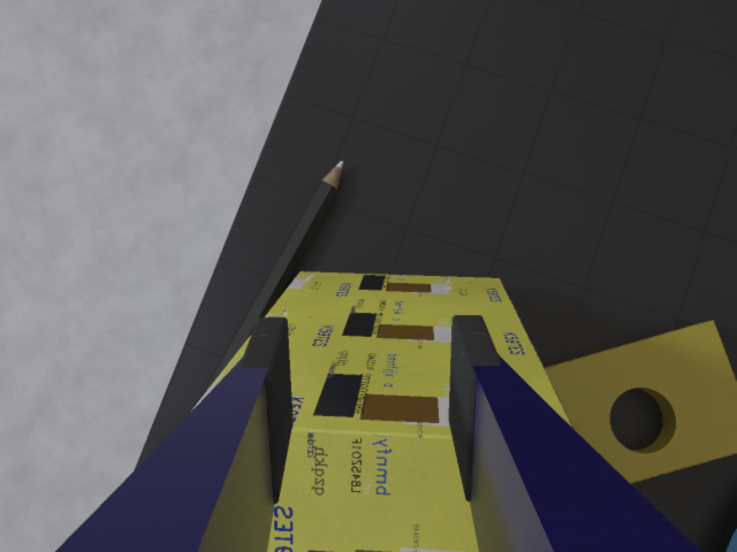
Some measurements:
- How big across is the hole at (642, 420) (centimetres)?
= 2.3
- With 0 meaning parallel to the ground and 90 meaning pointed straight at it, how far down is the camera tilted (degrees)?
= 80
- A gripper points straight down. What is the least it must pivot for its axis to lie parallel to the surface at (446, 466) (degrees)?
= 68
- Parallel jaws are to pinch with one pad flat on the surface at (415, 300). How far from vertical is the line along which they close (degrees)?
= 68
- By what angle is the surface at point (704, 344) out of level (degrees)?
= 0
